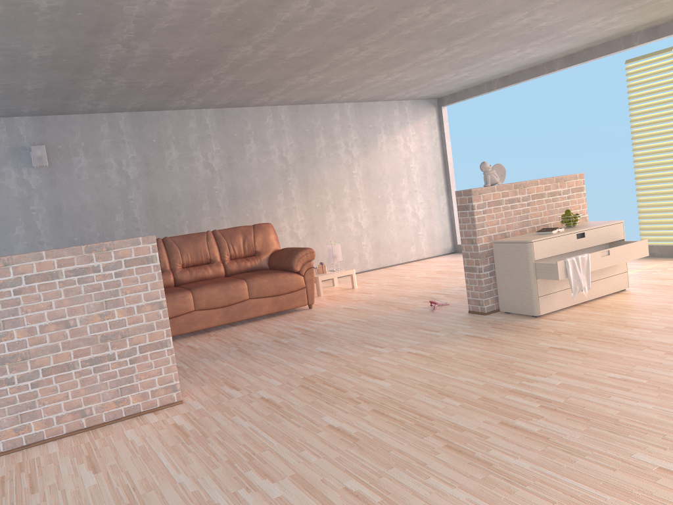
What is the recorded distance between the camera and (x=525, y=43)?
6.10 m

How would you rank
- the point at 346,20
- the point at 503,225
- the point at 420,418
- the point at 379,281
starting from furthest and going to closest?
1. the point at 379,281
2. the point at 503,225
3. the point at 346,20
4. the point at 420,418

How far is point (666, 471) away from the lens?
210cm

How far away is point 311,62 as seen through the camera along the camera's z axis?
569cm

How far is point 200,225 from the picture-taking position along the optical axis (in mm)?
7371

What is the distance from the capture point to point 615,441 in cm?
238

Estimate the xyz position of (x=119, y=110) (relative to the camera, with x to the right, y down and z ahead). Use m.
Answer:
(-2.52, -1.65, 6.77)

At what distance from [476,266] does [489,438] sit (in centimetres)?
247

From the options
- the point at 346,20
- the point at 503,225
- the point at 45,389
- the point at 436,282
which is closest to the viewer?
the point at 45,389

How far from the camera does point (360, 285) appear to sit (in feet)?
24.4

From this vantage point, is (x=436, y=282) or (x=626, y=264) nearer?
(x=626, y=264)

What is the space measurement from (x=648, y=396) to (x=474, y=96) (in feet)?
21.3

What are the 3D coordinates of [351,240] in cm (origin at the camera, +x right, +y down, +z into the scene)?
(22, -17, 848)

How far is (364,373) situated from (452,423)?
102 cm

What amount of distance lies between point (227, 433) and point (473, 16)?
3819 mm

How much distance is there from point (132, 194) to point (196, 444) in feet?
15.4

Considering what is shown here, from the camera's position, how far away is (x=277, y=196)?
7.89 m

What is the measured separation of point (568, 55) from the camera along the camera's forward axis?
708 centimetres

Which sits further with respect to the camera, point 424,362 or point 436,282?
point 436,282

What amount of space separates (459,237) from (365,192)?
1.85 meters

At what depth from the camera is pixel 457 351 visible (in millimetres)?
3939

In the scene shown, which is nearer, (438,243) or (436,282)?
(436,282)

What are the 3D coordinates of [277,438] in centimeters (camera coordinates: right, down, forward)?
(-29, 92, 287)
